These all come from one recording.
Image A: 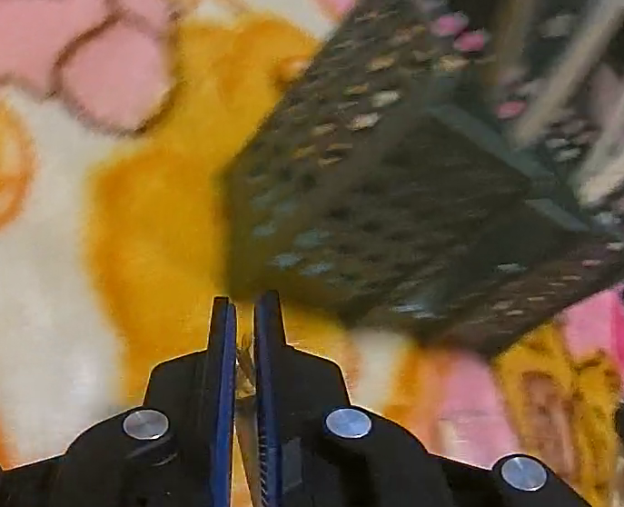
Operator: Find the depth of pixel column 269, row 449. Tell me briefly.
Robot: Close to 7.9 centimetres.
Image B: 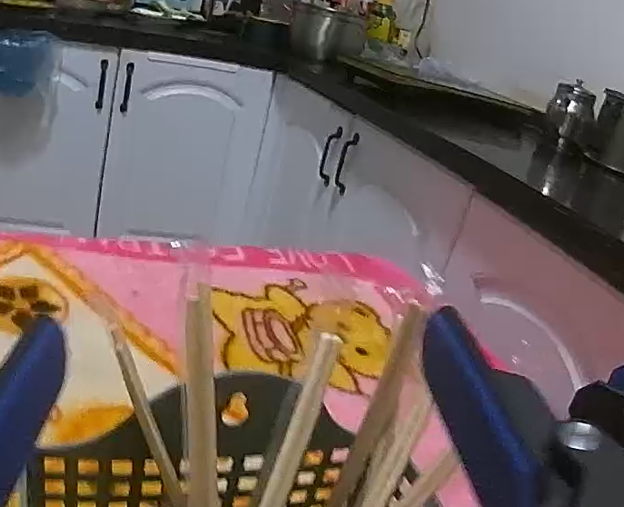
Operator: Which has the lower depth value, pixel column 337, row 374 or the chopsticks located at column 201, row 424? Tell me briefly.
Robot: The chopsticks located at column 201, row 424 is the nearer one.
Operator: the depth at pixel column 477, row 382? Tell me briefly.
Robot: Roughly 9.5 centimetres from the viewpoint.
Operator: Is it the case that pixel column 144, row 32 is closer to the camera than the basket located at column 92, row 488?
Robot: No
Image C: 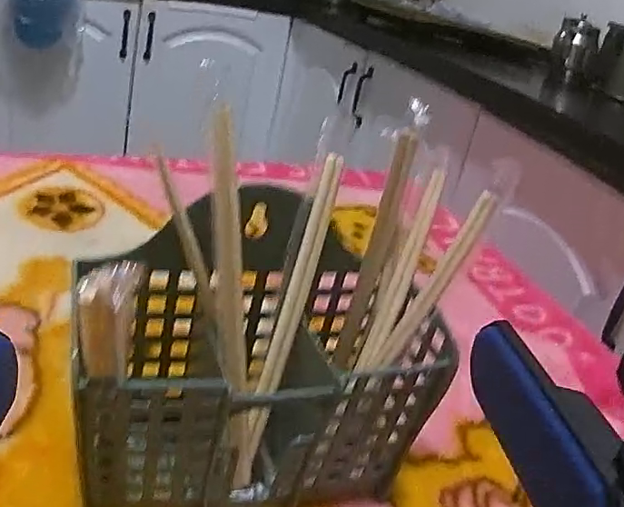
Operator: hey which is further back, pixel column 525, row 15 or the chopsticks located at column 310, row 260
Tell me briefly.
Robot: The farther one is pixel column 525, row 15.
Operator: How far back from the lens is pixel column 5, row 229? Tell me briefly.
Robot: About 45.8 centimetres from the camera.
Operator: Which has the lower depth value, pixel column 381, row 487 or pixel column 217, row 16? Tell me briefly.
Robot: Pixel column 381, row 487 is closer.
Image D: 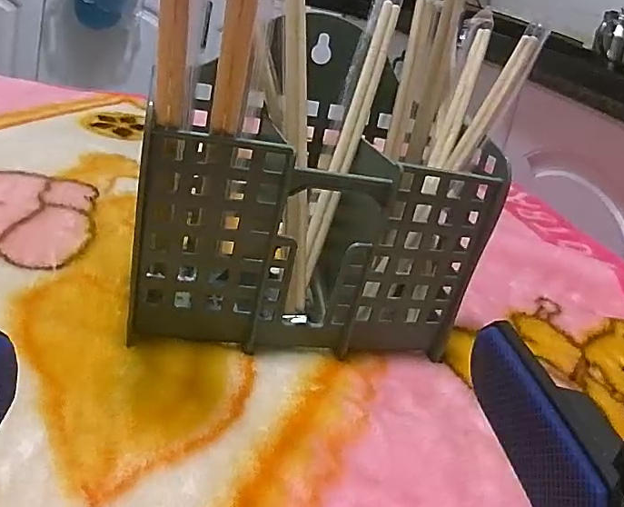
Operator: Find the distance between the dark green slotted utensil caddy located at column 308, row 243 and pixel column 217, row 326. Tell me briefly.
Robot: Close to 6.0 centimetres.
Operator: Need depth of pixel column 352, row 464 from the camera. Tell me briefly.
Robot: 22.5 centimetres or so.
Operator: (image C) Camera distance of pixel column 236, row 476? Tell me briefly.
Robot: Pixel column 236, row 476 sits about 27.1 centimetres away.
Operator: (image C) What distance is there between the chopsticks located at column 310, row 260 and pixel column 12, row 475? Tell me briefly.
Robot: approx 20.0 centimetres
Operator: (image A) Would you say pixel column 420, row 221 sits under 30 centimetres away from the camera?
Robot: Yes
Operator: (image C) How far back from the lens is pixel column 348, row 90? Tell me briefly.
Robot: Close to 115.4 centimetres.
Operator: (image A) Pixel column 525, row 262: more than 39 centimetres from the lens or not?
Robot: No
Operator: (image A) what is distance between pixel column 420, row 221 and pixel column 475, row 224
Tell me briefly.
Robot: Around 2.1 centimetres, point to point.
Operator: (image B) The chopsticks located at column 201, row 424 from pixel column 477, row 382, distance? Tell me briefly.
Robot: Close to 13.7 centimetres.
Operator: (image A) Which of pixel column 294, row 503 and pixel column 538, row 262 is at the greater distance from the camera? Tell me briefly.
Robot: Pixel column 538, row 262, I'd say.
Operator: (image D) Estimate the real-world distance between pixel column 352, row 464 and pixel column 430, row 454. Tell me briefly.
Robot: Estimated: 4.0 centimetres.
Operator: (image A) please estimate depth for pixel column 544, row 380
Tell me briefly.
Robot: 33.8 centimetres, roughly.
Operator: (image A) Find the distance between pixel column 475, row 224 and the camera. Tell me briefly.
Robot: About 19.7 centimetres.
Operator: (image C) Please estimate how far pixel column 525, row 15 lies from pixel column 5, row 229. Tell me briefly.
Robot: 140.1 centimetres or so.
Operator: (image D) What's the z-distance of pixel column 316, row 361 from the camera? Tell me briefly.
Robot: The depth is 28.3 centimetres.
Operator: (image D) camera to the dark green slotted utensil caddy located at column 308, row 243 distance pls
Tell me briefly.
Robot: I'd say 27.7 centimetres.
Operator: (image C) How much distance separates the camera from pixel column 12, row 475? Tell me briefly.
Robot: Maybe 25.7 centimetres.
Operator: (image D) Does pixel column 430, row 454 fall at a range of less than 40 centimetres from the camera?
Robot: Yes
